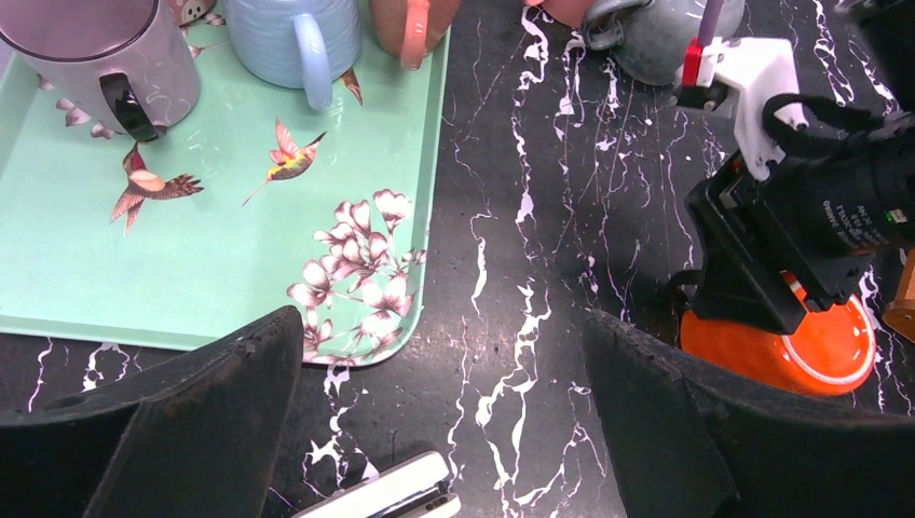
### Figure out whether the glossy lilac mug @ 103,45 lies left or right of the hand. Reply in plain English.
The glossy lilac mug @ 103,45 is positioned to the gripper's left.

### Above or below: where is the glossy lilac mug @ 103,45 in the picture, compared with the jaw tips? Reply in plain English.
In the picture, the glossy lilac mug @ 103,45 is above the jaw tips.

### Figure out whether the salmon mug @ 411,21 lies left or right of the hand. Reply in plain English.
The salmon mug @ 411,21 is positioned to the gripper's left.

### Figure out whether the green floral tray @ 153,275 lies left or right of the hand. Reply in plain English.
The green floral tray @ 153,275 is positioned to the gripper's left.

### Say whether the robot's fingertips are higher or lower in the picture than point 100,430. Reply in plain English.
In the picture, the robot's fingertips appear higher than point 100,430.

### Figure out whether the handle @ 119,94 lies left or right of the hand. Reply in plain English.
The handle @ 119,94 is positioned to the gripper's left.

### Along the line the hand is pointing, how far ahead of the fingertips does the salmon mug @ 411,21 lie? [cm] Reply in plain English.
In the gripper's forward direction, the gap from the tips to the salmon mug @ 411,21 measures 23.9cm.

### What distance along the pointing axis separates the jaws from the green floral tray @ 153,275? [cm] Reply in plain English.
Looking down the gripper's axis, the fingertips are behind the green floral tray @ 153,275 by 11.3cm.

